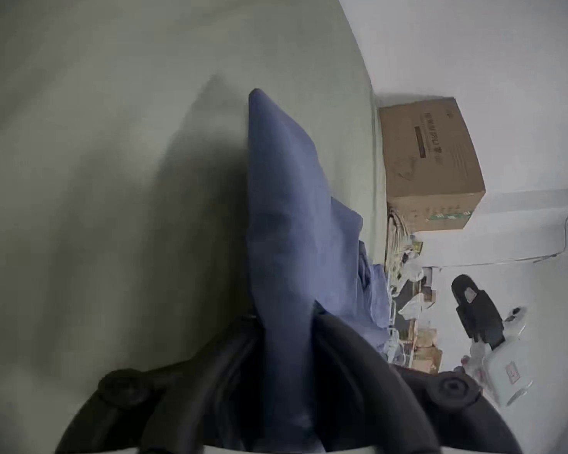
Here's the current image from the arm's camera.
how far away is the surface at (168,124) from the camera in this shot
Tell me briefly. It's 7.4cm away.
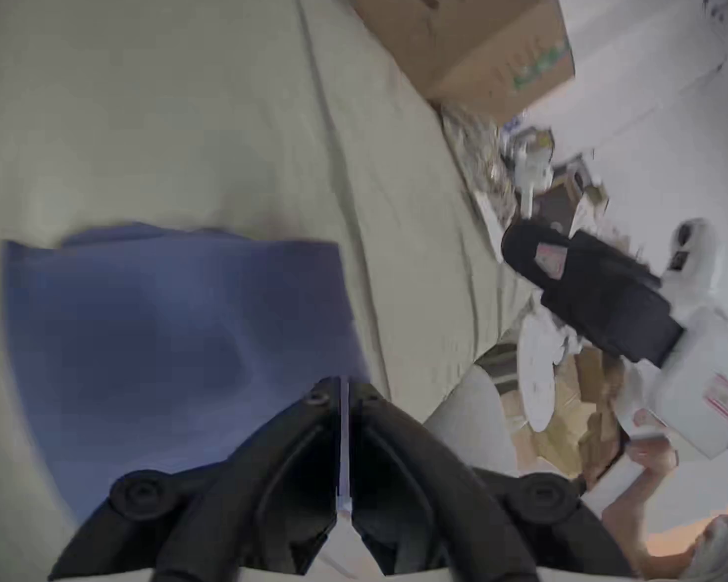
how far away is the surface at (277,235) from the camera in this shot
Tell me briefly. It's 23.4cm away.
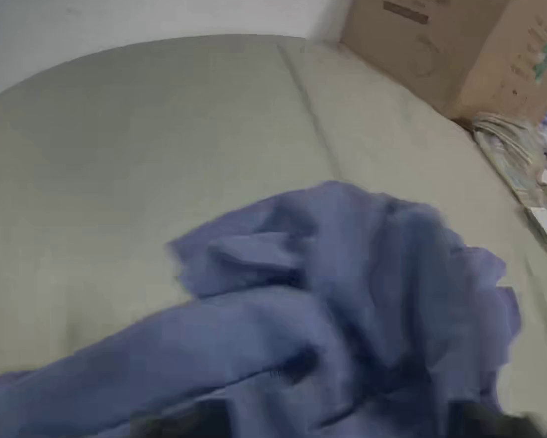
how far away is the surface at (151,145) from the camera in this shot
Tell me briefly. It's 34.7cm away.
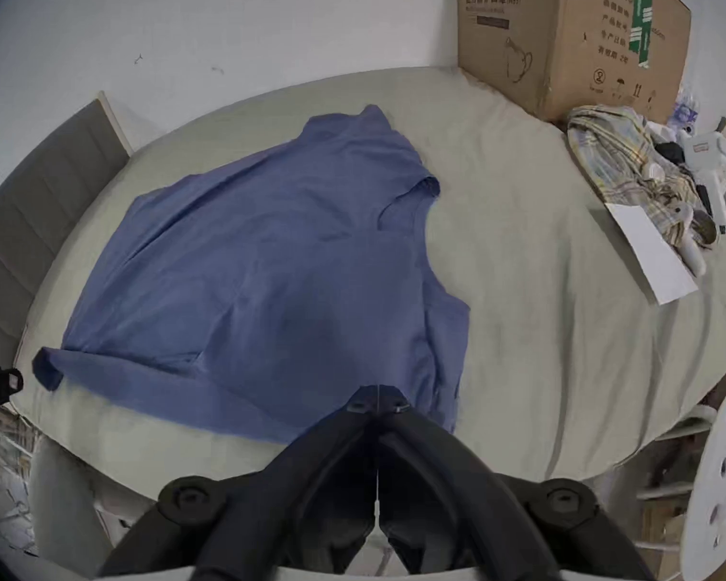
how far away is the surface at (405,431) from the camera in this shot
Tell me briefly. It's 7.6cm away.
